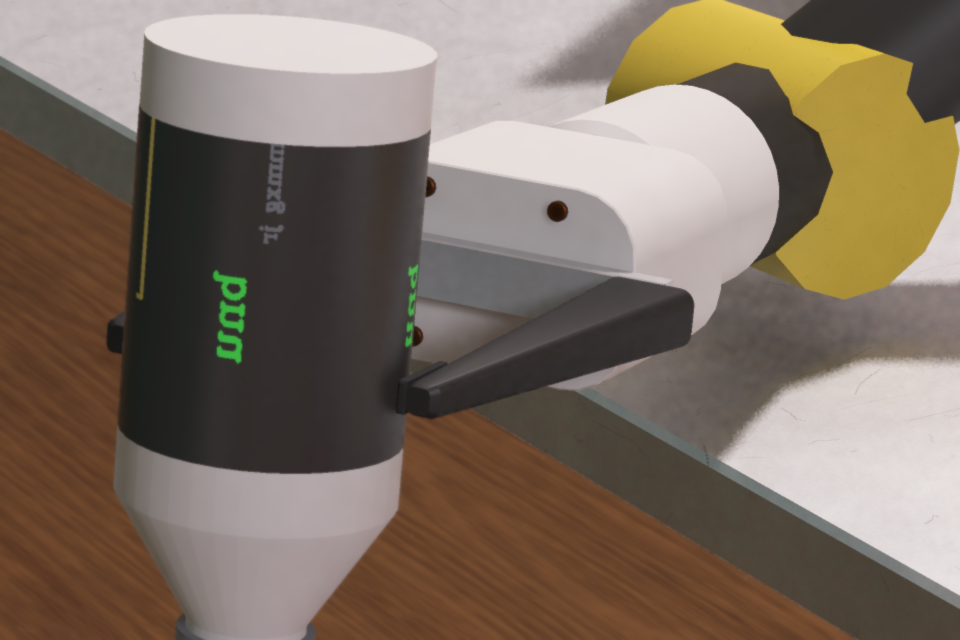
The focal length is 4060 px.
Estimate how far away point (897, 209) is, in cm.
111.4
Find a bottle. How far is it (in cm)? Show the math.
Location: (269, 309)
Edge pixels: (124, 319), (412, 341)
Span in pixels = sqrt((412 - 124)**2 + (341 - 319)**2) = 289 px
Real span ~ 6.0 cm
Distance from the camera = focal length * real span / span in pixels = 4060 * 6.0 / 289 = 84.3 cm
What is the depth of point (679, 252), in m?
0.965
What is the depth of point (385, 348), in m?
0.837
